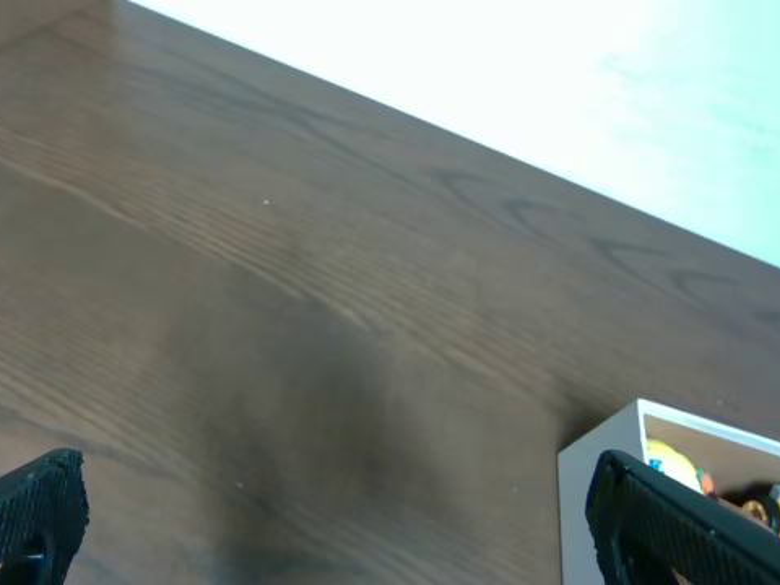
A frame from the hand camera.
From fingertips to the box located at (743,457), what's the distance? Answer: Around 393 mm.
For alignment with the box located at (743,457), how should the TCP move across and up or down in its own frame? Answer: Right by 282 mm and down by 186 mm.
